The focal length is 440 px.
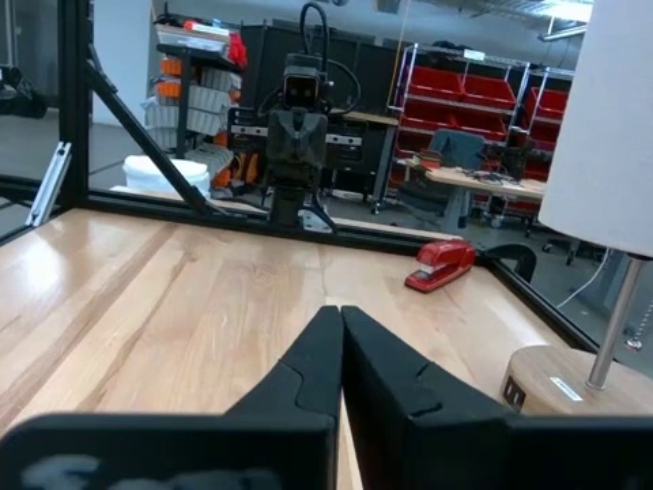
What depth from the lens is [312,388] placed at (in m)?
0.07

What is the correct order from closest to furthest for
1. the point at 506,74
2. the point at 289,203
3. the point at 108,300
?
the point at 108,300
the point at 289,203
the point at 506,74

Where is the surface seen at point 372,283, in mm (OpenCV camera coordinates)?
(63, 55, 631)

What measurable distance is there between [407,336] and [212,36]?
8.034 ft

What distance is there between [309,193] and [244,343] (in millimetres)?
415

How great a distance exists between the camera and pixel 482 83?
12.521 feet

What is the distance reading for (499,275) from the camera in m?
0.75

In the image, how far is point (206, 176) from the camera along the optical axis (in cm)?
217.9

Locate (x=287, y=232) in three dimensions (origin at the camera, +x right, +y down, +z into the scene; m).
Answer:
(-0.067, -0.022, 0.747)

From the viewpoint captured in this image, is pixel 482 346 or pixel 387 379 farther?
pixel 482 346

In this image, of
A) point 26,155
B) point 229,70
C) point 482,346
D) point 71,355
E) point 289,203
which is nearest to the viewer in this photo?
point 71,355

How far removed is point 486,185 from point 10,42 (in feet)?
15.81

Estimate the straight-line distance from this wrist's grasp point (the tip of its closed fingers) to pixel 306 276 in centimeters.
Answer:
50.3

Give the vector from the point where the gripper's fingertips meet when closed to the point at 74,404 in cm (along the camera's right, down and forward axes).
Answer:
(-18.7, 9.8, 19.9)

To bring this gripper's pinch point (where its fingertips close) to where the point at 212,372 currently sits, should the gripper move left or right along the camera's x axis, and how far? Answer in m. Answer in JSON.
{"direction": "left", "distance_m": 0.102}

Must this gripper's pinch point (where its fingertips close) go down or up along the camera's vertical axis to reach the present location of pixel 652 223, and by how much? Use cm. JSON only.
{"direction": "up", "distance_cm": 3.3}

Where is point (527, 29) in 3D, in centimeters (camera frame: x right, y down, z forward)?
(197.0, -212.7, 448.5)

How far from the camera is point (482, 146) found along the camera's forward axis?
3.21 m

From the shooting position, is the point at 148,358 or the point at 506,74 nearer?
the point at 148,358

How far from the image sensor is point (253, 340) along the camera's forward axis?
17.19 inches

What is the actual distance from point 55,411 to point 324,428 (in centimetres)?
34.2

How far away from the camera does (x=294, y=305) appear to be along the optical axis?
0.52m

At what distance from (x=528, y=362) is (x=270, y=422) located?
0.45 metres

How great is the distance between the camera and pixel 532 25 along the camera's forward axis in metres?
4.48

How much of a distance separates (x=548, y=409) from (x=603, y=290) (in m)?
3.10

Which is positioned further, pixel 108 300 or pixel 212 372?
pixel 108 300

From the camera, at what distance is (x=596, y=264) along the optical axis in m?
3.83
